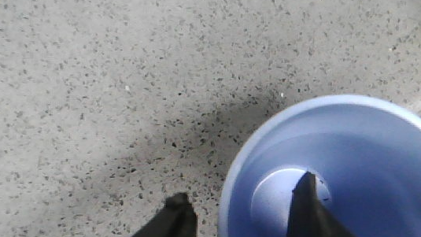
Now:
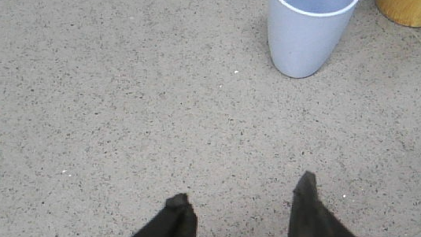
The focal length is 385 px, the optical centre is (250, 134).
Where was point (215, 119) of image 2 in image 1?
out of view
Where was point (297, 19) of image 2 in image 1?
out of view
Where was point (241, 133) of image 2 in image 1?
out of view
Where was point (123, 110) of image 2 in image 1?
out of view
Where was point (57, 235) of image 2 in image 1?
out of view
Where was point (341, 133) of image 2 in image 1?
out of view
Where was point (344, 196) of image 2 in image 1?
out of view
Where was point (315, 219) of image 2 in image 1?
on the gripper
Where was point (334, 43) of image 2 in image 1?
out of view
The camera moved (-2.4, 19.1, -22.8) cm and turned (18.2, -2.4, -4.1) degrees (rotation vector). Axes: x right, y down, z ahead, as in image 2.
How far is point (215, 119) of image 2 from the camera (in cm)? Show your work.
Same point in image 1: out of view, so can't triangulate
Depth by eye ≈ 38.2 cm
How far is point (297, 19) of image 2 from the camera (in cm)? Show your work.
Same point in image 1: out of view, so can't triangulate
Depth by eye ≈ 31.5 cm
